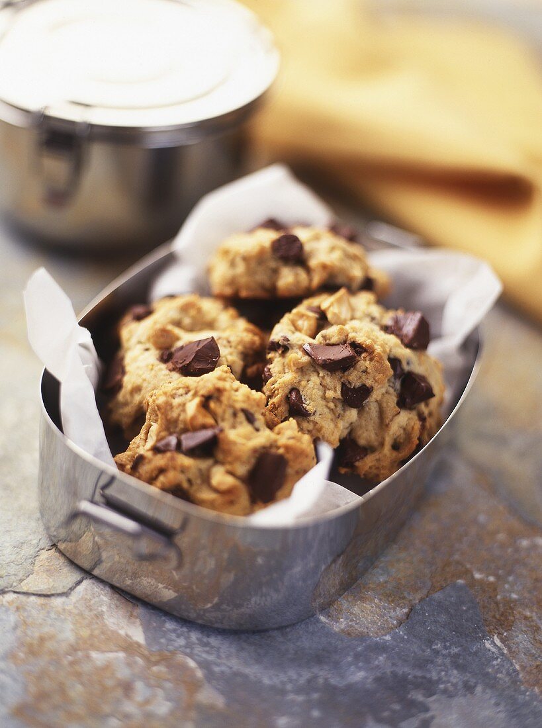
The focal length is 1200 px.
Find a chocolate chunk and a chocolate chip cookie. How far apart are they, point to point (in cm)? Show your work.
Chocolate chunk: pixel (331, 355), depth ≈ 44.5 cm
Chocolate chip cookie: pixel (217, 445), depth ≈ 41.8 cm
Offset across the image ≈ 5.2 cm
Depth offset = 44.5 − 41.8 = 2.7 cm
Distance = √(offset across the image² + depth offset²) = √(5.2² + 2.7²) = 5.9 cm
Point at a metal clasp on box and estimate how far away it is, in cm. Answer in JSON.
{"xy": [59, 155], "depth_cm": 54.2}
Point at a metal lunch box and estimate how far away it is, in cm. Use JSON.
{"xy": [203, 538], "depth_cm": 40.5}
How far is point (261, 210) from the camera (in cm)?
55.2
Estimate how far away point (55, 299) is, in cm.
45.6
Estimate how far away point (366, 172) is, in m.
0.649
